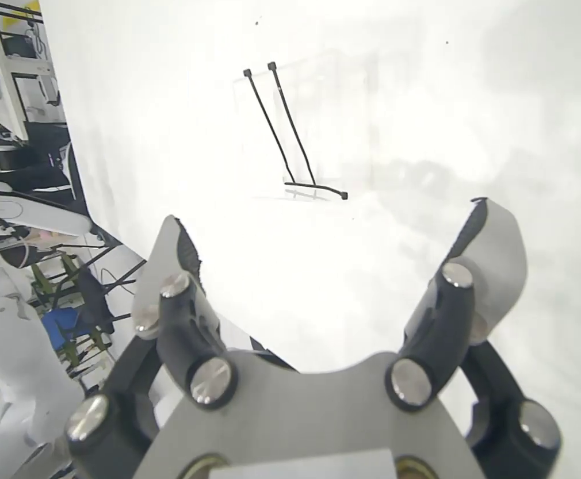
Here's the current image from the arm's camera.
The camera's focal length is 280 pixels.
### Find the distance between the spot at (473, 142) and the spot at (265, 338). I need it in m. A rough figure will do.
Somewhere around 0.32 m.

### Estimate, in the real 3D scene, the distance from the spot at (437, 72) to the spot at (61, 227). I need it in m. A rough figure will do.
Close to 2.05 m.

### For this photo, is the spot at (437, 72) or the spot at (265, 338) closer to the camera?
The spot at (437, 72) is nearer the lens.

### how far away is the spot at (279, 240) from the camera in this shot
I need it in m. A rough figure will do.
It's 0.28 m away.

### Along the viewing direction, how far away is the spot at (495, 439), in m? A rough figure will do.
I'd estimate 0.06 m.

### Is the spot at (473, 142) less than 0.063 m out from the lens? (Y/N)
N.

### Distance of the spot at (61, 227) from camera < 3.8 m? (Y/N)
Y.

